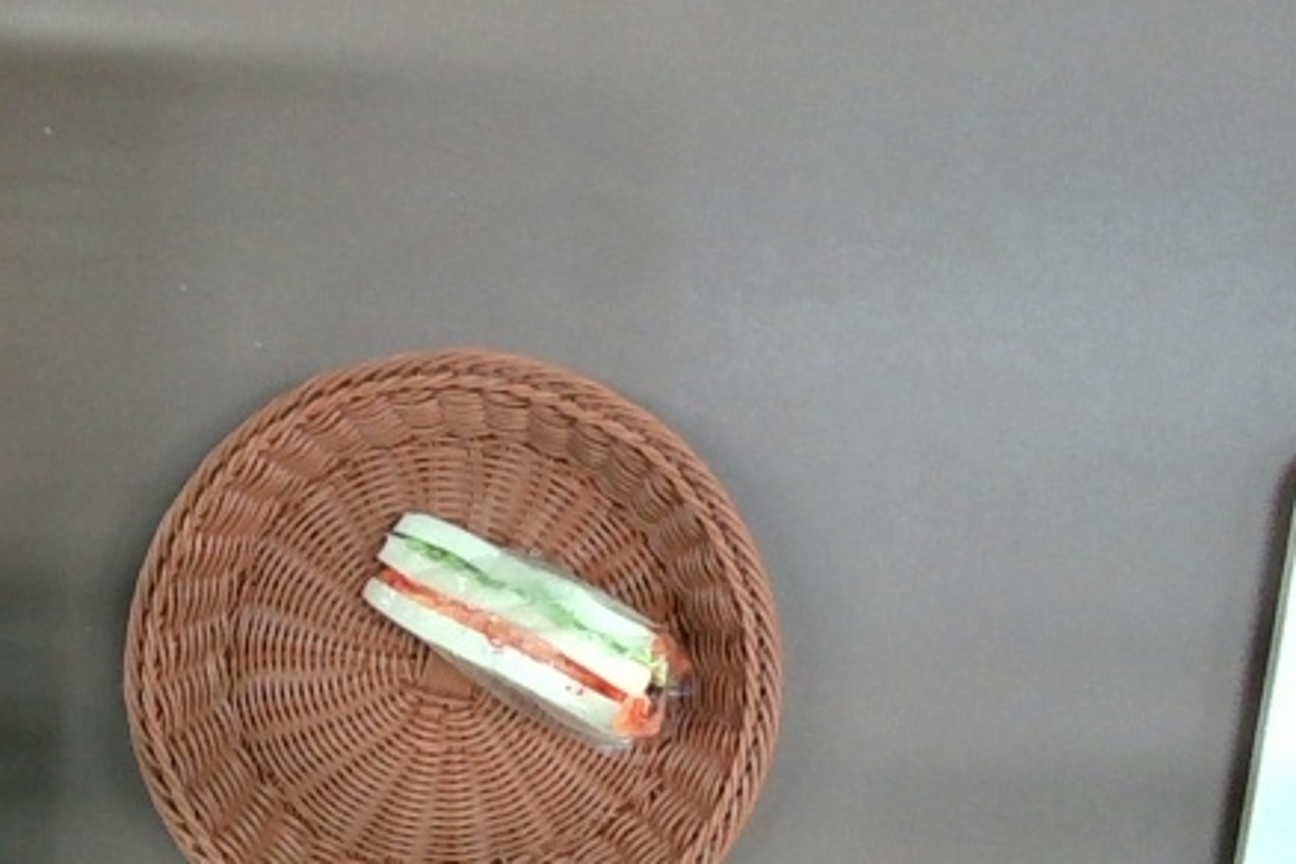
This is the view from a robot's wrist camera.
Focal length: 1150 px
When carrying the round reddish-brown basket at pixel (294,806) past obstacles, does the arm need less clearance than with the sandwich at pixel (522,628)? No
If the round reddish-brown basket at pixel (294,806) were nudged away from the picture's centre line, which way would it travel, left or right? Left
